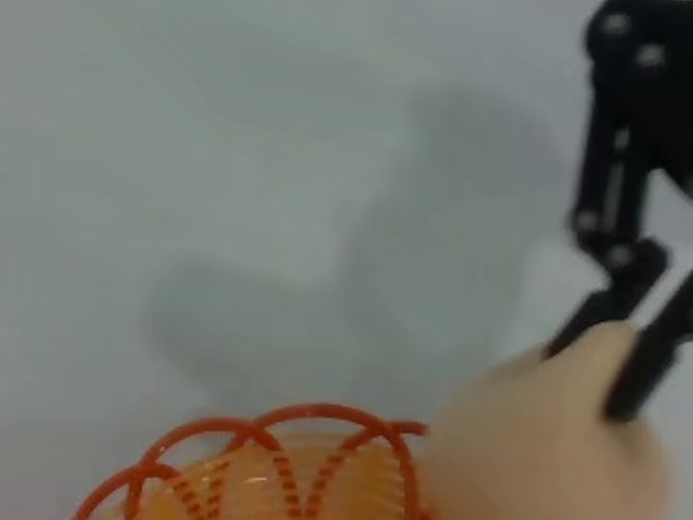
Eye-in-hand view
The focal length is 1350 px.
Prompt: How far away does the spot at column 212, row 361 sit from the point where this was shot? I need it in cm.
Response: 42.9 centimeters

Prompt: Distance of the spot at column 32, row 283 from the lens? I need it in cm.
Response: 42.8 centimeters

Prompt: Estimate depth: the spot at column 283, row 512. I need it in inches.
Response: 14.0 inches

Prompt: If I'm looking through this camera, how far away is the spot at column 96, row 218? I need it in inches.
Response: 18.1 inches

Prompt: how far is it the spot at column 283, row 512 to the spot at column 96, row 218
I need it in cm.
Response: 14.9 centimeters

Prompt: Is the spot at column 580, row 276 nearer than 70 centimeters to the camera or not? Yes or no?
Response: yes

